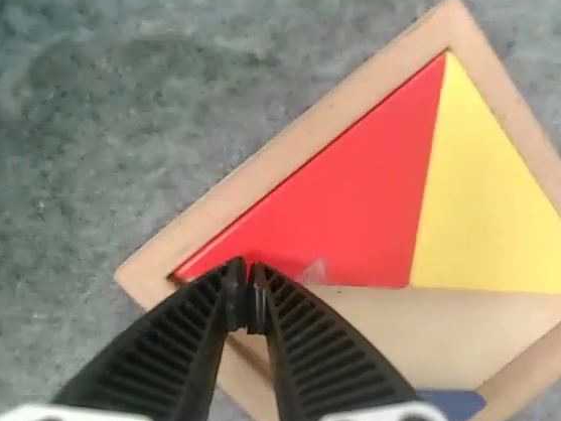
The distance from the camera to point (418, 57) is 123 mm.
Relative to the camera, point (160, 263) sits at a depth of 125 mm.
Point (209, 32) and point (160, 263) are 64 mm apart.
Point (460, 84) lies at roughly 126 mm from the camera.
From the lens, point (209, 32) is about 123 mm away.
